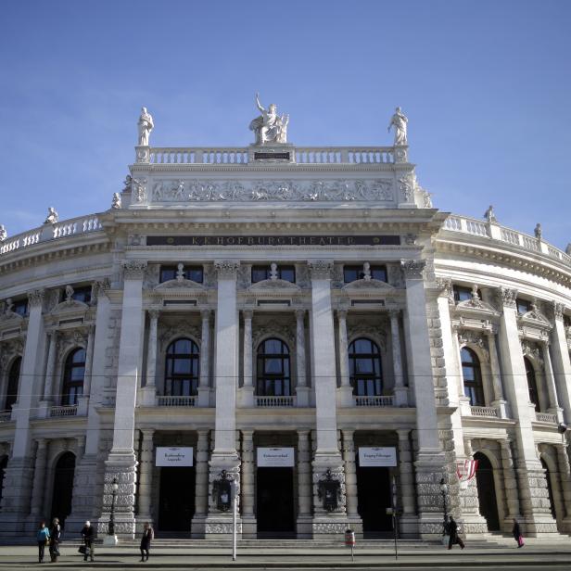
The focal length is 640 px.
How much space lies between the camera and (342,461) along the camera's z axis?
35125mm

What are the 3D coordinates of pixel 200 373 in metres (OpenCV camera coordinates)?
(-4.95, 5.12, 37.38)

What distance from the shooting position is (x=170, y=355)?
39406 mm

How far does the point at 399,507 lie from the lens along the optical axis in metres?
35.1

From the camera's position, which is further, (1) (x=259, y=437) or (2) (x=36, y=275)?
(2) (x=36, y=275)

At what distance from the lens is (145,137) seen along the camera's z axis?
41406 mm

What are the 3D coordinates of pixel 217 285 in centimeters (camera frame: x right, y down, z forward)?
(-409, -3, 3841)

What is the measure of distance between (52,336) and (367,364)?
20.9m

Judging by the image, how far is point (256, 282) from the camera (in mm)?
38969

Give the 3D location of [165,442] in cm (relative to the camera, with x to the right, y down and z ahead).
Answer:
(-700, 916, 3731)

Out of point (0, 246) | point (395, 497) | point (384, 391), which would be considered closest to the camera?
point (395, 497)

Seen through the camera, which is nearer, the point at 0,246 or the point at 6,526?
the point at 6,526

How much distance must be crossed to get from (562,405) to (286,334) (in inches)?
809

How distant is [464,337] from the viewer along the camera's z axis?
4222cm

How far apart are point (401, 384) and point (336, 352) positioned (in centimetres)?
426

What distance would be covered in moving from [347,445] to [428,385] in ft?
18.8

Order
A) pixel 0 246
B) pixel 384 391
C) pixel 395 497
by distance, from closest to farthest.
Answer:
pixel 395 497, pixel 384 391, pixel 0 246

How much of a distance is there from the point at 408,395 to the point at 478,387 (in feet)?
25.3

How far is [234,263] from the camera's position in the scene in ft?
126

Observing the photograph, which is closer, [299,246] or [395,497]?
[395,497]

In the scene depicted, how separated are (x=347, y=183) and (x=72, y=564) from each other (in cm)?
2643

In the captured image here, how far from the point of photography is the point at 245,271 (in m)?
38.9

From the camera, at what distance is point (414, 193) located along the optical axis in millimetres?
40656
